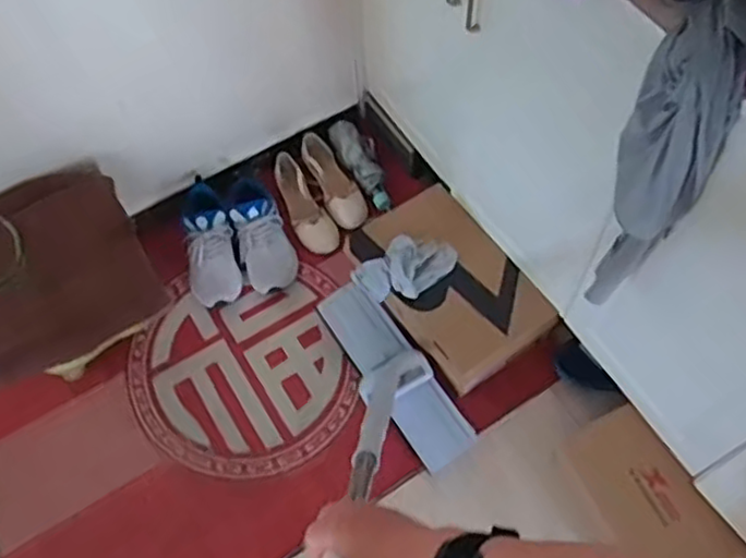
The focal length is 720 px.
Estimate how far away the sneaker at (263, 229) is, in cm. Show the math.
Opposite edges: (238, 180), (283, 289)
Real size parallel to the image plane ≈ 26.7 cm
Size in pixels = sqrt((283 - 238)^2 + (289 - 180)^2) = 118 px
Depth = focal length * real size / size in pixels = 720 * 26.7 / 118 = 162.9 cm
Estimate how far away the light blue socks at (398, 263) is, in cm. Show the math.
Opposite edges: (372, 298), (445, 242)
Real size parallel to the image plane ≈ 18.8 cm
Size in pixels = sqrt((445 - 372)^2 + (298 - 242)^2) = 92 px
Depth = focal length * real size / size in pixels = 720 * 18.8 / 92 = 147.1 cm
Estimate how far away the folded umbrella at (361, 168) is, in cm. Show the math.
Opposite edges: (331, 126), (392, 206)
Real size parallel to the image plane ≈ 24.8 cm
Size in pixels = sqrt((392 - 331)^2 + (206 - 126)^2) = 101 px
Depth = focal length * real size / size in pixels = 720 * 24.8 / 101 = 176.8 cm
